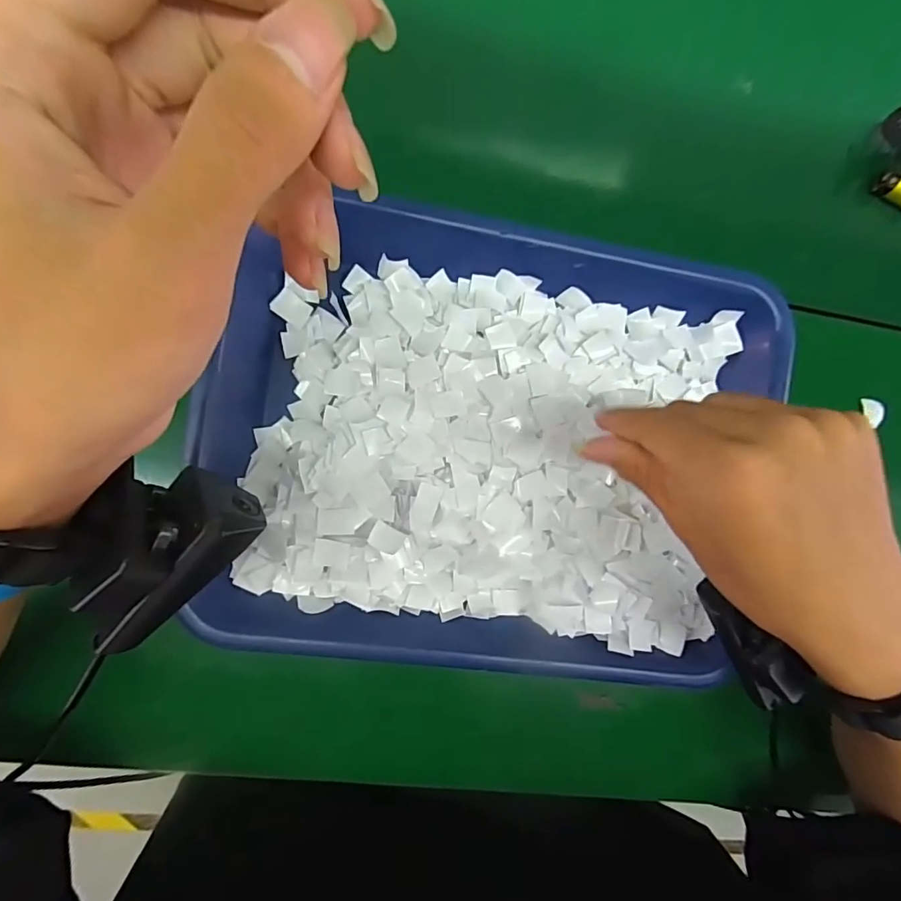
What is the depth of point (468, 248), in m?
0.268
